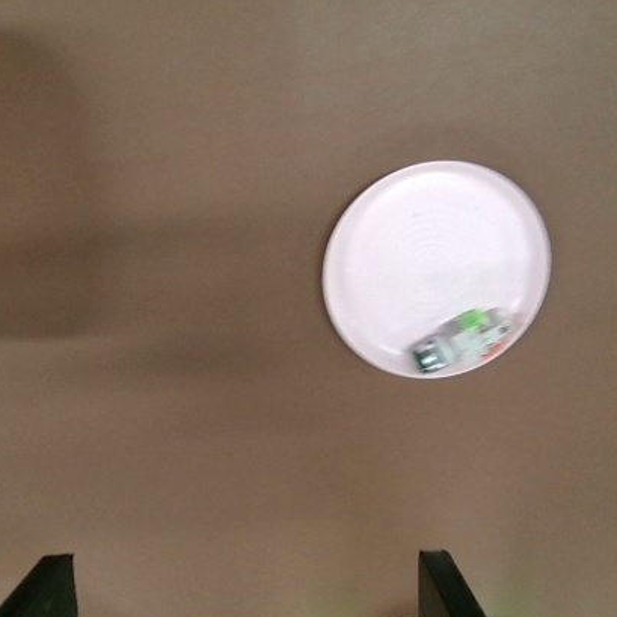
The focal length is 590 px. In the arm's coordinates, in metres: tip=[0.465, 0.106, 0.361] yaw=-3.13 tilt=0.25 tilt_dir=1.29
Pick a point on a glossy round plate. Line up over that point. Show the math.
Glossy round plate: pixel (441, 242)
Where the gripper would land: (298, 272)
Gap right in the image ≈ 0.120 m
Gap up in the image ≈ 0.027 m
Image right, in the arm's axes = (cos(yaw), sin(yaw)) = (cos(-3.13), sin(-3.13)) = (-1.000, -0.012)
Image up, in the arm's axes = (-sin(yaw), cos(yaw)) = (0.012, -1.000)
Move = gap right × image right + gap up × image up = 0.120 × (-1.000, -0.012) + 0.027 × (0.012, -1.000) = (-0.120, -0.028) m
Target = tip + move = (0.465, 0.106) + (-0.120, -0.028) = (0.345, 0.078) m
Length of the move = √((-0.120)² + (-0.028)²) = 0.123 m
Already lined up (within 0.02 m)? 0.123 ≥ 0.02, so no
